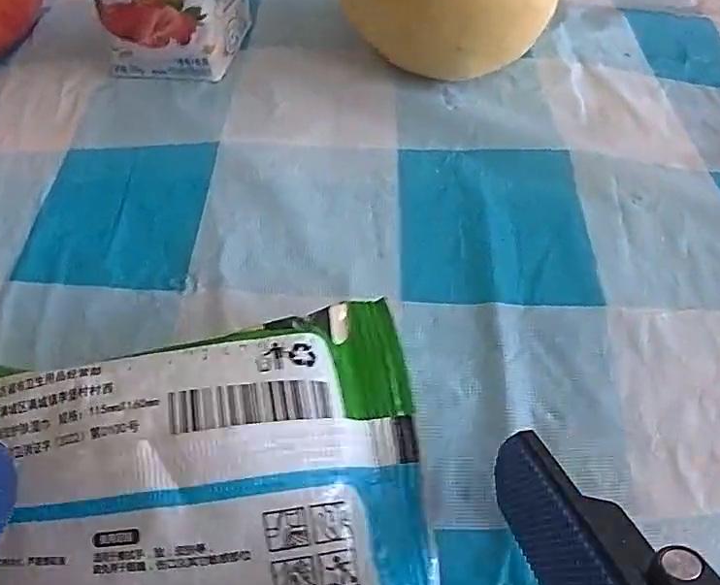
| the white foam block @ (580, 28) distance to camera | not in the image |
| green-and-white wipes packet visible | yes |
